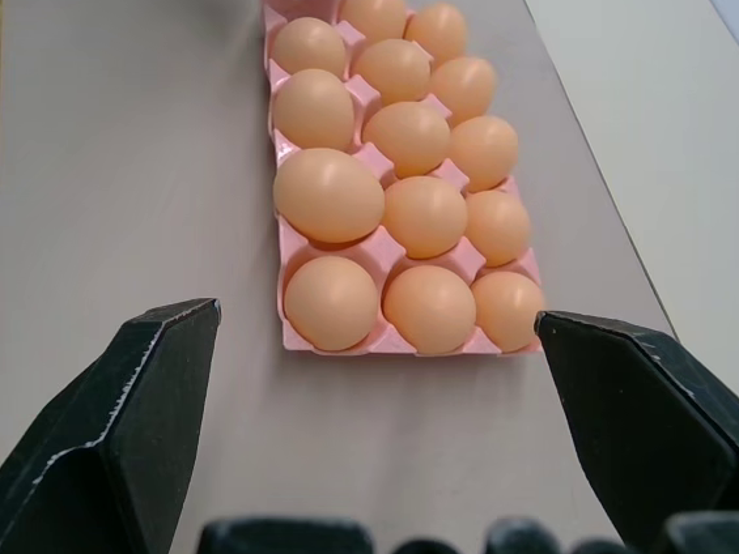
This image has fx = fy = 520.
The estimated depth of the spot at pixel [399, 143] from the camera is 25 cm.
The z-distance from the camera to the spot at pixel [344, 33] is 29 cm.
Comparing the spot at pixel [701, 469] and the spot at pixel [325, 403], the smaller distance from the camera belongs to the spot at pixel [701, 469].
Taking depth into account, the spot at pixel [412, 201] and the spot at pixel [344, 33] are 12 cm apart.
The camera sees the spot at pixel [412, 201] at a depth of 24 cm.
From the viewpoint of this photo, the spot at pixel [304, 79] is 24 cm away.
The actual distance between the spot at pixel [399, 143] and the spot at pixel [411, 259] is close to 6 cm.
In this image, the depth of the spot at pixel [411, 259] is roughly 24 cm.
